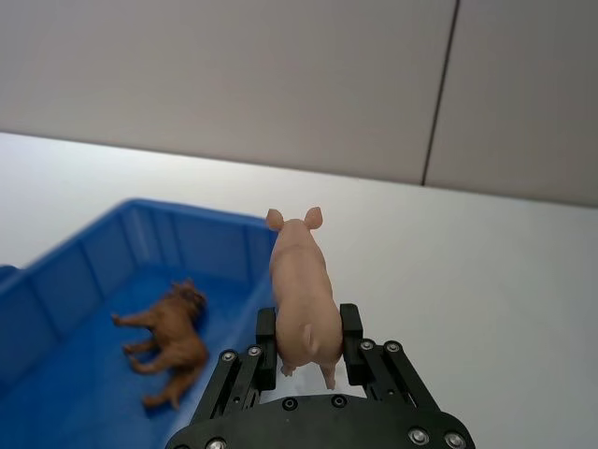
As seen in the photo, which lies farther from the camera: the pink pig at pixel (301,281) or the point at (275,191)? The point at (275,191).
Guess how far the point at (502,371) is from the lens. Report lengths in inches. About 10.9 inches.
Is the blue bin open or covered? Open
For the log: distance between the pink pig at pixel (301,281) and the point at (567,148), in inches? About 17.5 inches.
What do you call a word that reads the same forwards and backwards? A word that reads the same both ways is called a palindrome.
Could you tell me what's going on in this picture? A black gripper is holding a toy pig above a white surface, next to a blue bin with a brown toy animal inside.
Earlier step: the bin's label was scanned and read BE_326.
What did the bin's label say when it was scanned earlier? BE_326
For this image, determine the depth of the point at (304,352). Report lengths in inches. About 6.2 inches.
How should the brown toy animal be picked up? Gently, around its body
